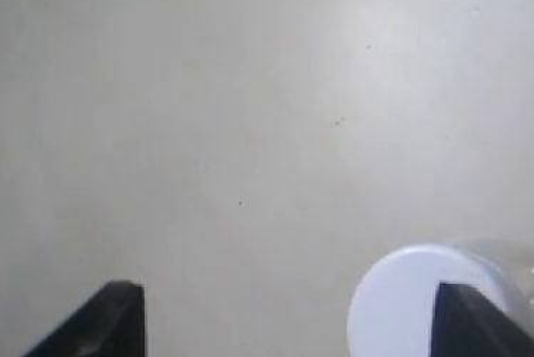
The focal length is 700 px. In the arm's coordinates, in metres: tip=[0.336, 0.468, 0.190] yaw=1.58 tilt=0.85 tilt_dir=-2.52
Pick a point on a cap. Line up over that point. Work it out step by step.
Cap: pixel (400, 330)
Going straight down, the gripper lands at: (396, 341)
Gap right in the image ≈ 0.001 m
Gap up in the image ≈ 0.002 m
Image right, in the arm's axes = (cos(yaw), sin(yaw)) = (cos(1.58), sin(1.58)) = (-0.009, 1.000)
Image up, in the arm's axes = (-sin(yaw), cos(yaw)) = (-1.000, -0.009)
Move = gap right · image right + gap up · image up = 0.001 · (-0.009, 1.000) + 0.002 · (-1.000, -0.009) = (-0.002, 0.001) m
Goal = tip + move = (0.336, 0.468) + (-0.002, 0.001) = (0.334, 0.469) m
Length of the move = √((-0.002)² + 0.001²) = 0.002 m
Lined up already (within 0.02 m)? 0.002 < 0.02, so yes
